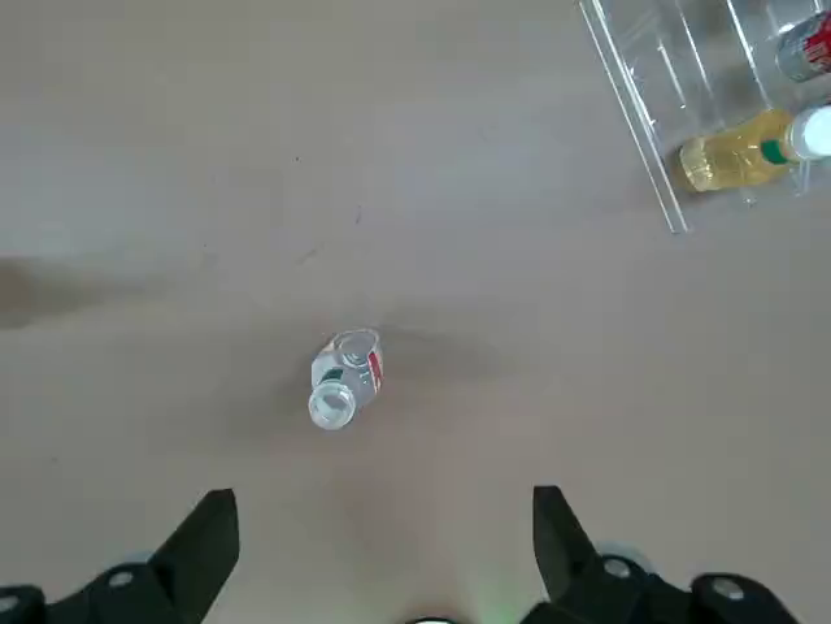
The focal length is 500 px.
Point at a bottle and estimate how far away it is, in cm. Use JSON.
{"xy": [748, 155], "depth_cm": 48.9}
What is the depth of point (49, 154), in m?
0.60
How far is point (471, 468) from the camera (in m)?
0.66
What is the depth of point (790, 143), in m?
0.44
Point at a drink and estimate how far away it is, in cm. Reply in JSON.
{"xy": [803, 57], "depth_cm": 49.0}
